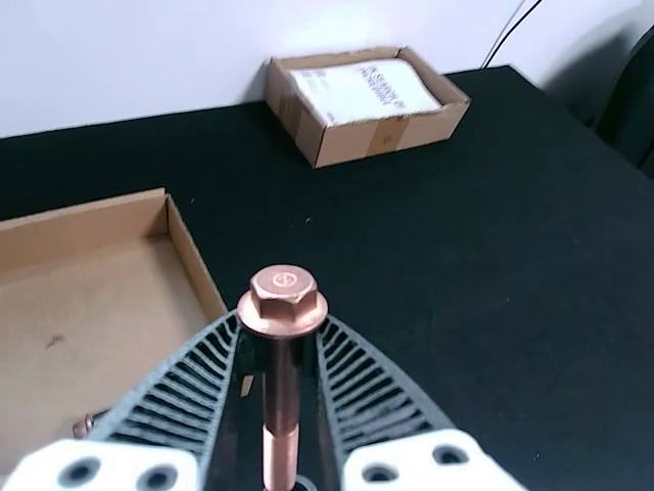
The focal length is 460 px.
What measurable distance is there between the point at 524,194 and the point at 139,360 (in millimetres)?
401

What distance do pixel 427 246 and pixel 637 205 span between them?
0.914 feet

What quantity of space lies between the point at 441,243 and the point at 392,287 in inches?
2.96

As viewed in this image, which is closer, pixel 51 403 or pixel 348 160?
pixel 51 403

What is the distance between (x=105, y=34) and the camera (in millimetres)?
363

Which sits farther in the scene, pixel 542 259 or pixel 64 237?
pixel 542 259

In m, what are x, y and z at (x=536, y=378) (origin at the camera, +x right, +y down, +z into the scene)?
(0.156, 0.100, 0.346)

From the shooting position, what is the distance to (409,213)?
435 mm

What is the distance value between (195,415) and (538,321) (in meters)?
0.357

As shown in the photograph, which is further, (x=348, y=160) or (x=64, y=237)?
(x=348, y=160)

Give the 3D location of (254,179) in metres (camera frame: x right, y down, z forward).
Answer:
(-0.067, -0.060, 0.424)

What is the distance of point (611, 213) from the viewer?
0.497m

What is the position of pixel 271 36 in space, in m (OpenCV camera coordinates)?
(-0.054, -0.199, 0.444)

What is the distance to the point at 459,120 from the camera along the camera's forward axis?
51.0 cm

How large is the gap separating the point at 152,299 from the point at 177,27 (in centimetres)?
23.0

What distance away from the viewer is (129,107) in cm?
42.2

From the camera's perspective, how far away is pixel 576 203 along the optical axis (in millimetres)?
497

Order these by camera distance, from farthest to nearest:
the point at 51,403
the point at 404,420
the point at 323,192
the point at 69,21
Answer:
1. the point at 323,192
2. the point at 69,21
3. the point at 51,403
4. the point at 404,420

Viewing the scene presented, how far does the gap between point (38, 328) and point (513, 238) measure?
0.394 metres

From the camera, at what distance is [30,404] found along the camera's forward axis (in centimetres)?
26.8

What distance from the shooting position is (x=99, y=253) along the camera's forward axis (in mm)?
338

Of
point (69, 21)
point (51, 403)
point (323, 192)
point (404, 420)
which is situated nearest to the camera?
point (404, 420)

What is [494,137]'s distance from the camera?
54.7 centimetres
